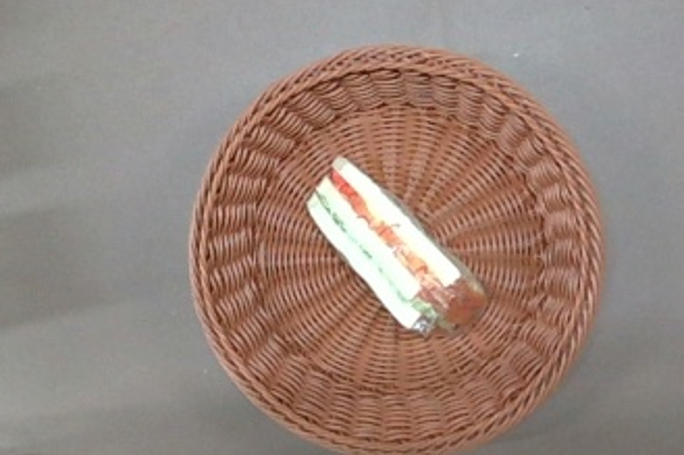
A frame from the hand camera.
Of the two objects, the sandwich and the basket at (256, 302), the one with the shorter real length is the sandwich.
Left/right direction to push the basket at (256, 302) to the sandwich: right.
